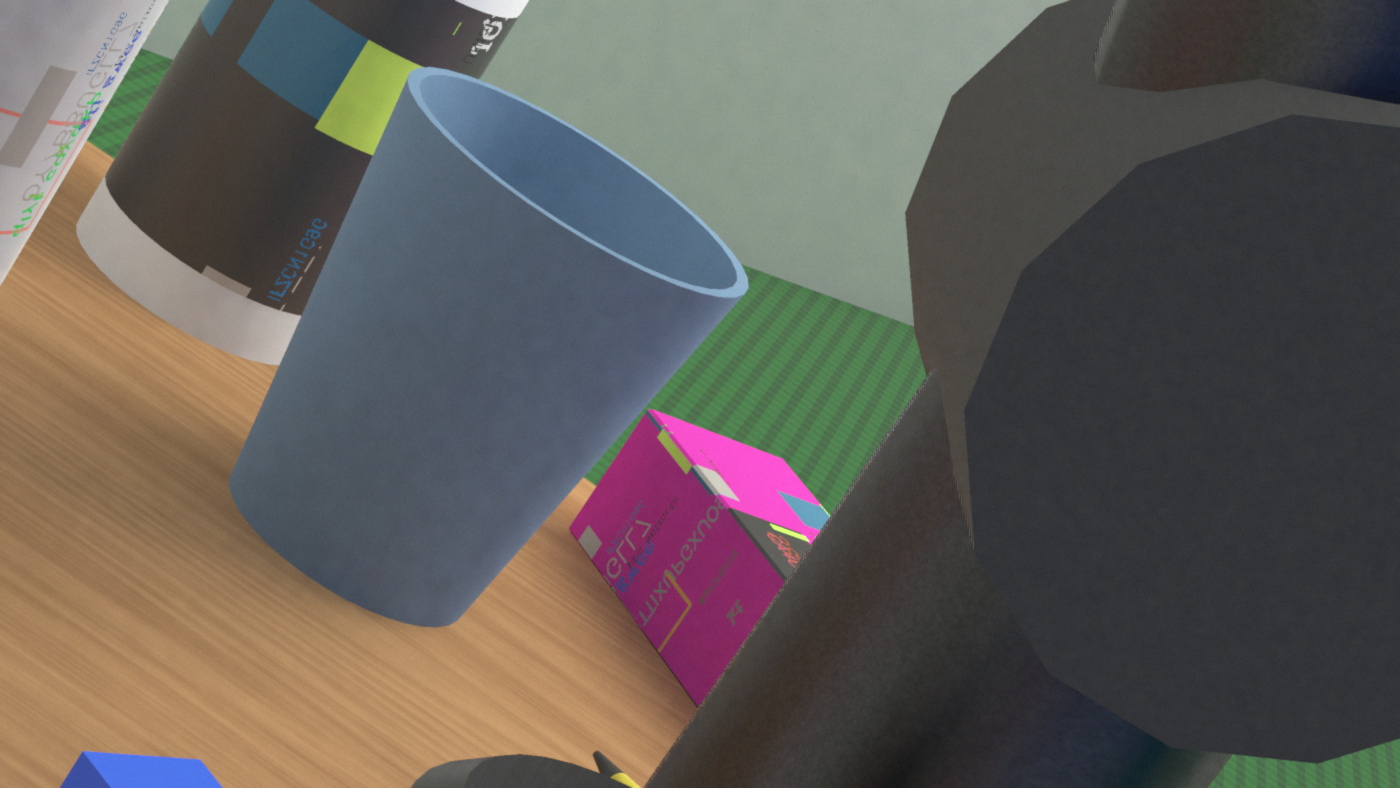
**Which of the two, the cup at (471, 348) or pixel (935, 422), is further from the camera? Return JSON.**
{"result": "cup at (471, 348)"}

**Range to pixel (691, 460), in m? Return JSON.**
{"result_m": 0.792}

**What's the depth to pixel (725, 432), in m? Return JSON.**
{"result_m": 3.520}

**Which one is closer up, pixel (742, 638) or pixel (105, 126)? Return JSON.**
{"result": "pixel (742, 638)"}

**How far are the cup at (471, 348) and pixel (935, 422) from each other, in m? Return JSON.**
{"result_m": 0.292}

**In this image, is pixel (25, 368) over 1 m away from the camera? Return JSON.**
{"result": false}

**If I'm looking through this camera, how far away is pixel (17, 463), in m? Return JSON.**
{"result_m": 0.662}

